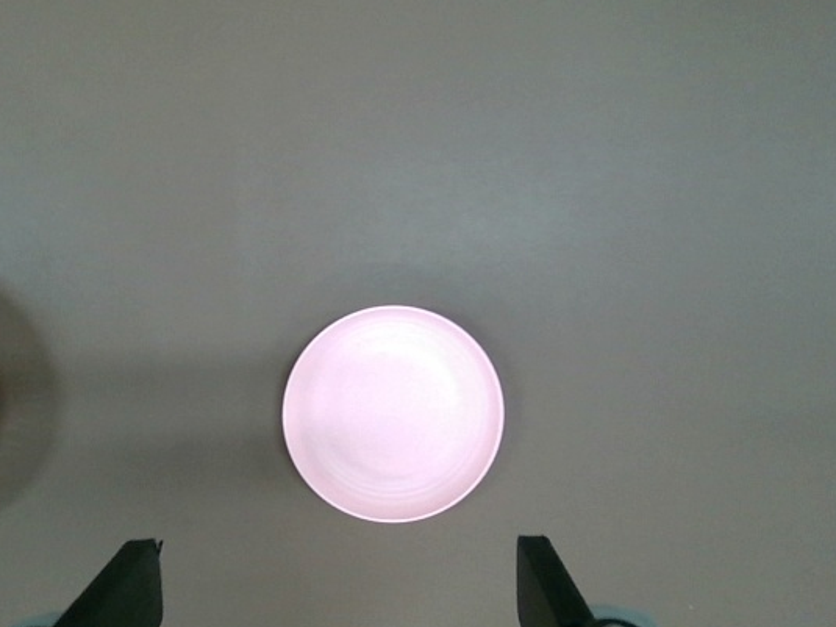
1. How far am I from the pink plate at 394,396, measured at the fingertips (centimetres)?
39.1 cm
